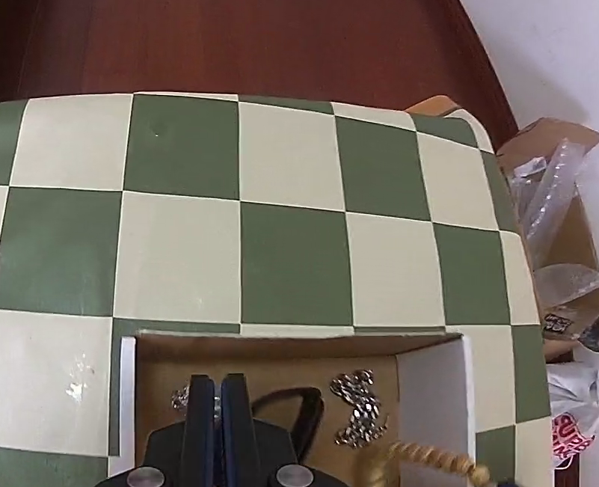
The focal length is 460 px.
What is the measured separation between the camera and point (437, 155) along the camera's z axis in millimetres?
361

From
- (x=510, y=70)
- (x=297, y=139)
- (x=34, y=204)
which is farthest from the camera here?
(x=510, y=70)

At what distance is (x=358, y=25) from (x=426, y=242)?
34.93 inches

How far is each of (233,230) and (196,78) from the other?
63.8 cm

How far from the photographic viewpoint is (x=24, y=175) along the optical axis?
24.1 centimetres

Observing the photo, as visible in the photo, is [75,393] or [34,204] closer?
[75,393]

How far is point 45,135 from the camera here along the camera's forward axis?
253 millimetres

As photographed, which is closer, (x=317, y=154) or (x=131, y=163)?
(x=131, y=163)

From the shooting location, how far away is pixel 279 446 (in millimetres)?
92

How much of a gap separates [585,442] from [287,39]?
964 millimetres

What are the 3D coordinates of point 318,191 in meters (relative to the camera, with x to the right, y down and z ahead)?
(0.013, -0.035, 0.308)

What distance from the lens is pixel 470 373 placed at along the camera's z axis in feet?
0.738

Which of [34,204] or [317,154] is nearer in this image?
[34,204]

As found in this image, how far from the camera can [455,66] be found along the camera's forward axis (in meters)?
1.122

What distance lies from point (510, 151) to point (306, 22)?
0.537 metres

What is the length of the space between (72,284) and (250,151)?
0.142 metres

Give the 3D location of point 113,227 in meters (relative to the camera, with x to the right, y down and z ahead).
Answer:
(-0.107, -0.010, 0.251)

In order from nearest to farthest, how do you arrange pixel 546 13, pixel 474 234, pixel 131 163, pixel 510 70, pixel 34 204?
pixel 34 204 → pixel 131 163 → pixel 474 234 → pixel 546 13 → pixel 510 70

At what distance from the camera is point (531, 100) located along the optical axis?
3.117 feet

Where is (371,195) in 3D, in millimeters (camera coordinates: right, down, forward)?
(51, -34, 323)

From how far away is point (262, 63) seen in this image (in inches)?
34.88

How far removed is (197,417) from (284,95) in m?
0.844

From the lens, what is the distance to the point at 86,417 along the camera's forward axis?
0.212m
